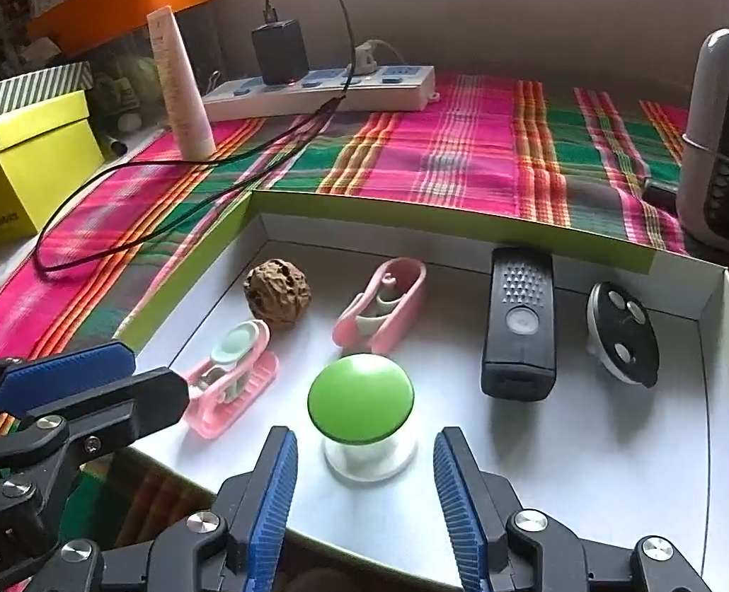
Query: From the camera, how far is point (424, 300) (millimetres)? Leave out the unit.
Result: 196
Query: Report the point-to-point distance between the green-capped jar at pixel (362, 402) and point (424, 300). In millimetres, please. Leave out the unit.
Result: 78
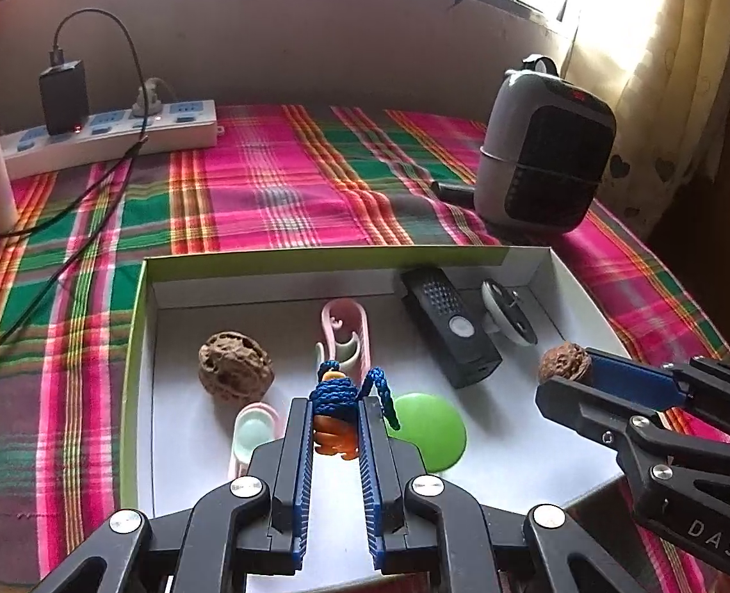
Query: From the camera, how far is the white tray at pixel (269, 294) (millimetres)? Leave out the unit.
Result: 198
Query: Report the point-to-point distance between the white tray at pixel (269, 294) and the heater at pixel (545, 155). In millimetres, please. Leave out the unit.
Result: 224
